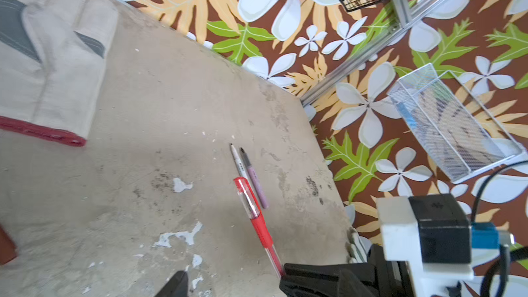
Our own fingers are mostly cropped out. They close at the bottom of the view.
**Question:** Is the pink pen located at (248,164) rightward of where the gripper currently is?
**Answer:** No

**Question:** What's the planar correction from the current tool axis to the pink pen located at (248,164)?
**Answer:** It's 2.9cm to the left and 11.8cm down.

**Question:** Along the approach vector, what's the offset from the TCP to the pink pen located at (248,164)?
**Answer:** 32.1cm from the fingertips.

